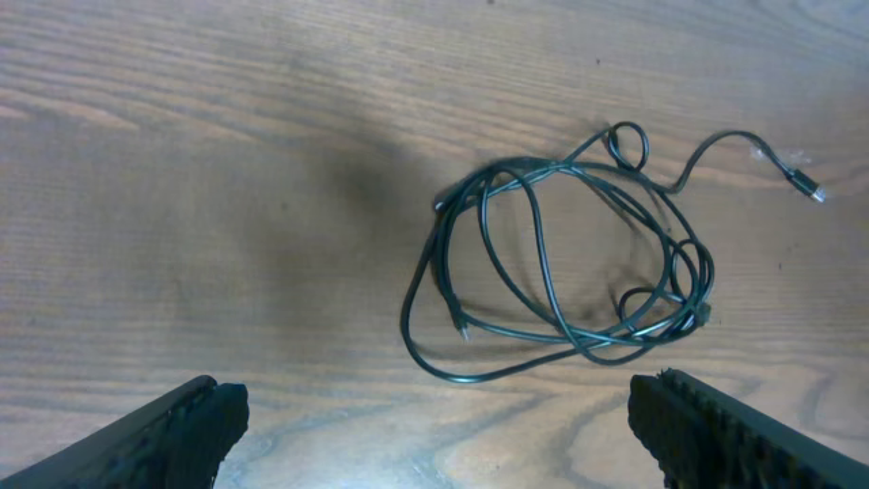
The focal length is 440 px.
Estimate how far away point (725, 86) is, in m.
0.47
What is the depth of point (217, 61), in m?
0.32
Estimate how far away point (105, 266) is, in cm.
25.9
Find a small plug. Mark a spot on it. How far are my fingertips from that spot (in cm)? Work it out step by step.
Where the fingertips would meet: at (433, 402), depth ≈ 9.5 cm
Small plug: at (807, 185), depth ≈ 45.1 cm
Ahead = object depth − fingertip depth = 45.1 − 9.5 = 35.6 cm
Right of the fingertips ≈ 38.3 cm
Down from the fingertips ≈ -9.7 cm
Straight-line distance = √(ahead² + right² + down²) = √(35.6² + 38.3² + (-9.7)²) = 53.2 cm
